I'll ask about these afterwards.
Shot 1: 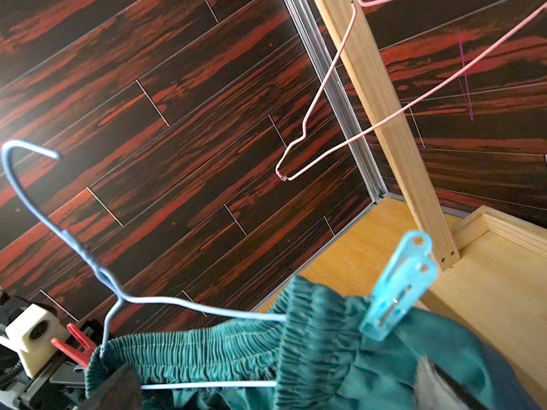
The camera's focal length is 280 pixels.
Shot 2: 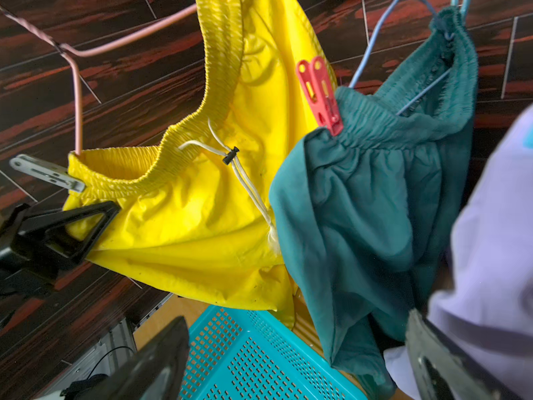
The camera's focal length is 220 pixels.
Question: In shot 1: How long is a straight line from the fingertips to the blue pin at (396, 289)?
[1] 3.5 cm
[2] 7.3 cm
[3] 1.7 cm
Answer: 2

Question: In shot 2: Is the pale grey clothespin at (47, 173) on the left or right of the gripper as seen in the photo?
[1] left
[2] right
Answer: 1

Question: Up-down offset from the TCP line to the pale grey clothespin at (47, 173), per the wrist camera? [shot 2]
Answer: Up 0.3 cm.

